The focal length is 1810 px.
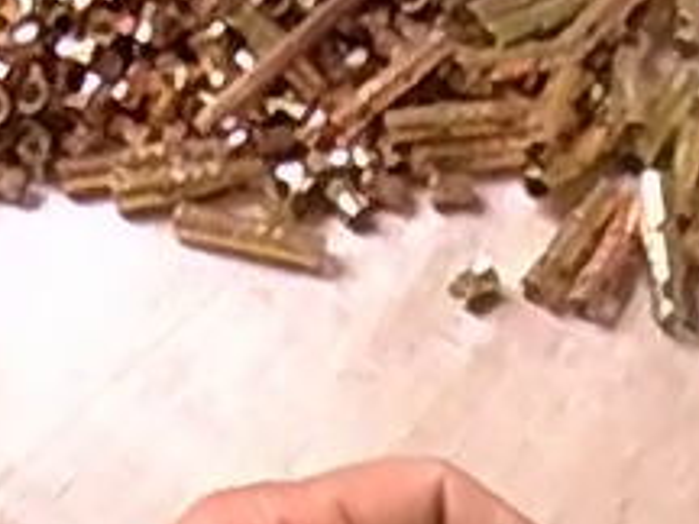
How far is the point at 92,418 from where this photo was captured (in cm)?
43.6

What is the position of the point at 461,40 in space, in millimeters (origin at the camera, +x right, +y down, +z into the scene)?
(30, -61, 501)

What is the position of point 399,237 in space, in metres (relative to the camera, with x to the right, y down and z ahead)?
(0.013, -0.006, 0.477)

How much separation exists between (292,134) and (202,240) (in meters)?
0.040

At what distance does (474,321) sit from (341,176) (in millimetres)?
54

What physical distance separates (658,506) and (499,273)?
7.4 cm

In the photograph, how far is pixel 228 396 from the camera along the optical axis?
44.4cm

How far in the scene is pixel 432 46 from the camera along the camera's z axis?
496mm

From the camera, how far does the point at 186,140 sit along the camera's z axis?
48.3cm

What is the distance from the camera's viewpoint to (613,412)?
1.474 ft

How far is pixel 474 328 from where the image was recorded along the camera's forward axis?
0.461 m

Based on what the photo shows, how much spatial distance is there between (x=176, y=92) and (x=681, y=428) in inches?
6.27

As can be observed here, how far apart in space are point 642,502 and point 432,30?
14.7 cm

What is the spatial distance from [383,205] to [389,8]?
2.29 inches

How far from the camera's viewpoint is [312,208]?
47.8 cm

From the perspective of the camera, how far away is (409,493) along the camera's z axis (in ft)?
1.133

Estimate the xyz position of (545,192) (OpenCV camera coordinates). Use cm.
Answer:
(5.2, -1.8, 48.1)

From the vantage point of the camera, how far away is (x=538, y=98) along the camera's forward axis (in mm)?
494
